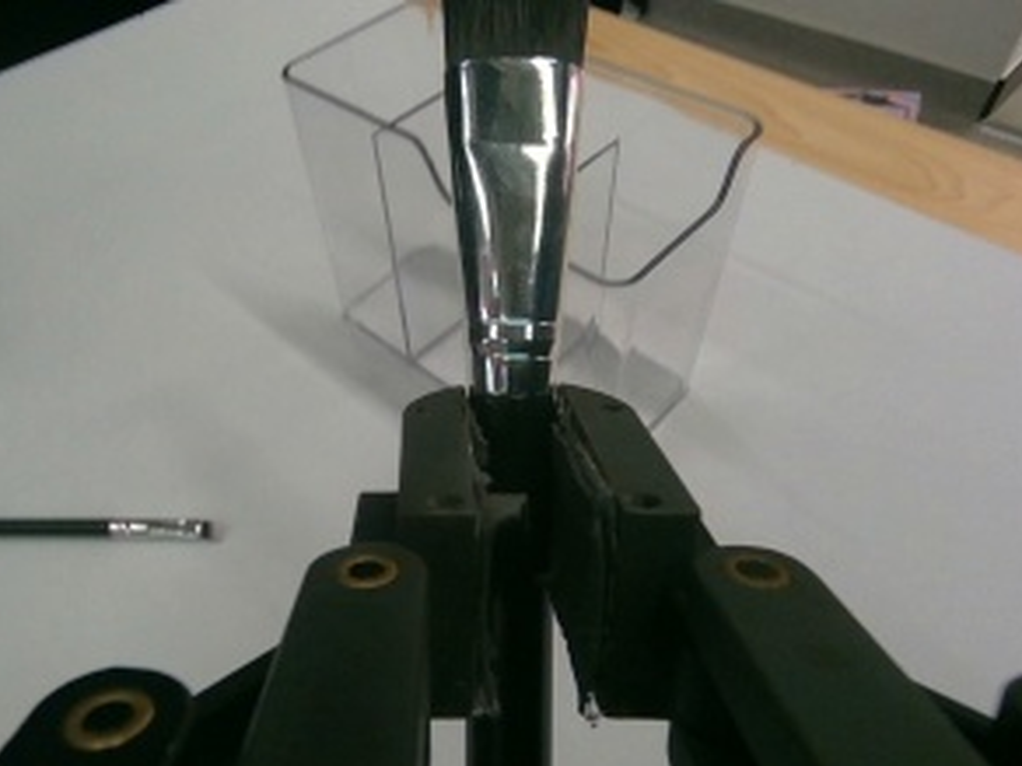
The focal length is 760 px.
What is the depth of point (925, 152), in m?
0.375
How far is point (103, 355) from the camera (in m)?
0.301
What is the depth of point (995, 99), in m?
1.419
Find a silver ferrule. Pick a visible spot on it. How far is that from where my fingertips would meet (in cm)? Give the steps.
Where the fingertips would meet: at (498, 477), depth ≈ 11.2 cm
Silver ferrule: at (509, 96), depth ≈ 8.9 cm
Ahead = object depth − fingertip depth = 8.9 − 11.2 = -2.3 cm
Right of the fingertips ≈ -0.1 cm
Down from the fingertips ≈ -4.6 cm
Total distance = √(ahead² + right² + down²) = √((-2.3)² + (-0.1)² + (-4.6)²) = 5.1 cm
